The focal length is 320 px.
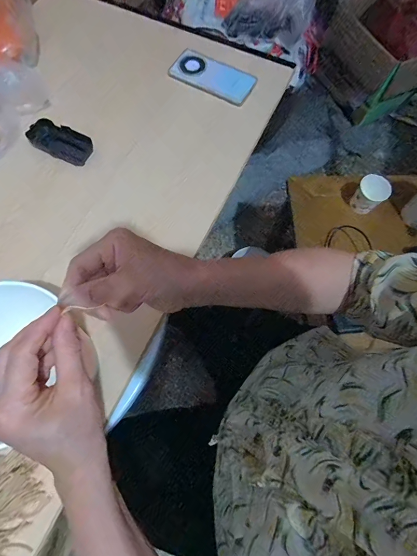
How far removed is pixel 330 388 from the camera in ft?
1.061

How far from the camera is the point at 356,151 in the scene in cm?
150.9

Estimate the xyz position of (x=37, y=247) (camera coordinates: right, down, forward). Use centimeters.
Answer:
(-27.5, -4.9, 51.5)

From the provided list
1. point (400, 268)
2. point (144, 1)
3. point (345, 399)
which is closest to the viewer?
point (345, 399)

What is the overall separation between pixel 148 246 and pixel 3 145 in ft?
1.499

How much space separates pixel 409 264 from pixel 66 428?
1.183ft

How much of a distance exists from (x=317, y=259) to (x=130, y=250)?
0.697ft

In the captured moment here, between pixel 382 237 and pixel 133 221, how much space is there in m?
0.655

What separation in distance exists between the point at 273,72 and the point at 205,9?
495 millimetres

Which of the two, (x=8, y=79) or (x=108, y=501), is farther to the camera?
(x=8, y=79)

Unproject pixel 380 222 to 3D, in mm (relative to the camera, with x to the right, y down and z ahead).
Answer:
(438, -142, 816)

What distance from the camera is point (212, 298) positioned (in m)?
0.337

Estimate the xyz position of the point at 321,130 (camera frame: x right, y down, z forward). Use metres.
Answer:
(0.508, -0.664, 1.445)

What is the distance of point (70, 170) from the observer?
1.784 feet

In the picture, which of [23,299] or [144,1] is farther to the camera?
[144,1]

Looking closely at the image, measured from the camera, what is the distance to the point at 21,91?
57.5 centimetres

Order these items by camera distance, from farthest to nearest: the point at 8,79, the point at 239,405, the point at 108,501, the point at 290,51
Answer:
the point at 290,51
the point at 8,79
the point at 239,405
the point at 108,501

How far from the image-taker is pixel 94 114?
945 millimetres

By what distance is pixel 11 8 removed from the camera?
54.9 centimetres

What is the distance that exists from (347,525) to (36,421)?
24.6 cm

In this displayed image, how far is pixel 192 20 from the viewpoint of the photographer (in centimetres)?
95.5

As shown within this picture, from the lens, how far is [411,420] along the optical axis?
25.2cm
